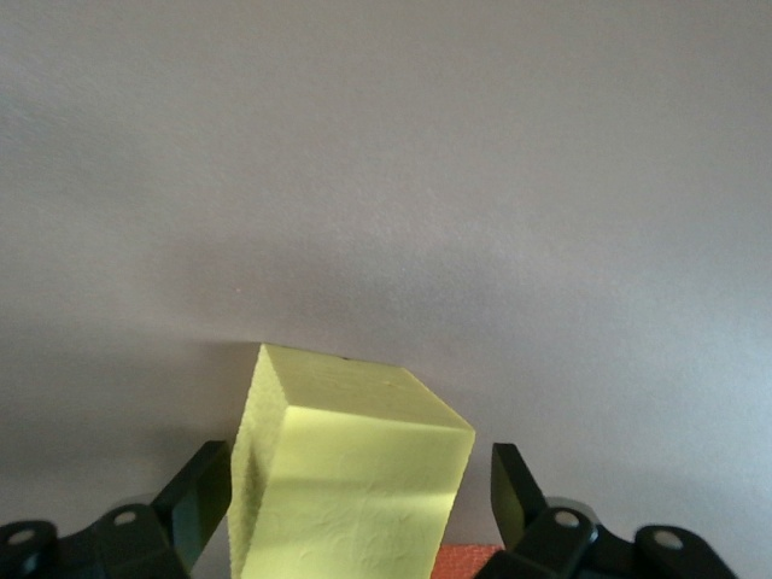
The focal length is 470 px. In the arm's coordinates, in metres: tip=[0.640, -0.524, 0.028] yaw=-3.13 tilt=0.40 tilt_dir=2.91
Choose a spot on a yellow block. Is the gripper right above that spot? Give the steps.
Yellow block: at (352, 455)
Going straight down, the gripper lands at: (360, 471)
Offset right in the image: about -0.011 m
Offset up in the image: about 0.023 m
Image right, in the arm's axes = (cos(yaw), sin(yaw)) = (cos(-3.13), sin(-3.13)) = (-1.000, -0.012)
Image up, in the arm's axes = (-sin(yaw), cos(yaw)) = (0.012, -1.000)
Move = offset right * image right + offset up * image up = -0.011 * (-1.000, -0.012) + 0.023 * (0.012, -1.000) = (0.011, -0.023) m
New position = tip + move = (0.640, -0.524) + (0.011, -0.023) = (0.651, -0.547) m
Length of the move = sqrt(0.011^2 + (-0.023)^2) = 0.025 m
Lined up (within 0.02 m)? 0.025 >= 0.02, so no
